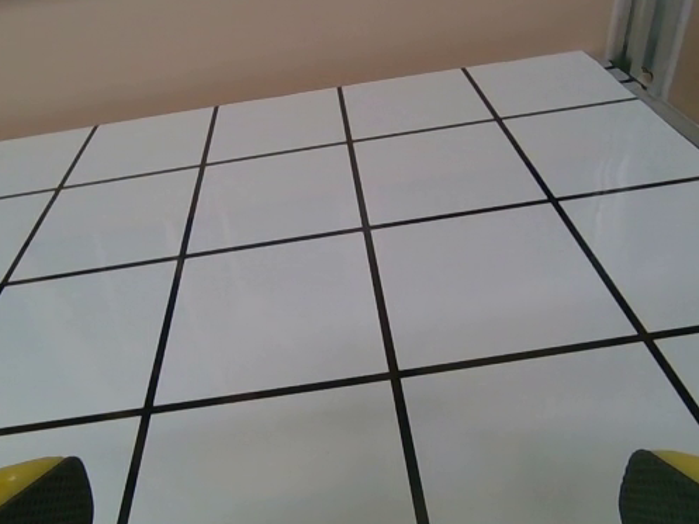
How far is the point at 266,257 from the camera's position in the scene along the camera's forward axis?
288 millimetres

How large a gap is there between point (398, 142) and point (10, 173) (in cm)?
28.2

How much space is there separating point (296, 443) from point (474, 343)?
0.271 feet

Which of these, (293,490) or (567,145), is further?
(567,145)

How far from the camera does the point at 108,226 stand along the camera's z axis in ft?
1.080

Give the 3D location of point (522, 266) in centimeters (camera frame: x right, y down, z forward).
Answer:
(8.1, 0.2, 26.1)

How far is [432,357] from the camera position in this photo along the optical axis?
8.85 inches

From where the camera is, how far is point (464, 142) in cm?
35.7

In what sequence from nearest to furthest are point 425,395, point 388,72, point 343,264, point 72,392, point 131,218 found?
point 425,395 → point 72,392 → point 343,264 → point 131,218 → point 388,72

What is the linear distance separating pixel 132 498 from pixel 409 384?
108 millimetres

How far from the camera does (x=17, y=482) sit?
78 mm

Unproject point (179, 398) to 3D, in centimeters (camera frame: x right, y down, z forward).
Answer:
(-6.9, 5.5, 22.3)

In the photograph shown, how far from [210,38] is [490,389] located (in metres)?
0.358

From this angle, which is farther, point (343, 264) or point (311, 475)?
point (343, 264)

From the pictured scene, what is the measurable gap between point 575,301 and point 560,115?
7.04 inches

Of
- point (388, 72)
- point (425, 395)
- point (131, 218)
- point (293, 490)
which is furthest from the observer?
point (388, 72)

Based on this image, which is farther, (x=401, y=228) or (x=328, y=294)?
(x=401, y=228)

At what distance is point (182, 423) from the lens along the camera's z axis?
0.213 metres

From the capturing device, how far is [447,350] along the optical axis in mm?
226

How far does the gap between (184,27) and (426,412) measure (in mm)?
362

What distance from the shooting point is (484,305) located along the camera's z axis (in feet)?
0.801

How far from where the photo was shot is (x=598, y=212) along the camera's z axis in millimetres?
285

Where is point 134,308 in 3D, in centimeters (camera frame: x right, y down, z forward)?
(-10.5, 2.3, 26.9)
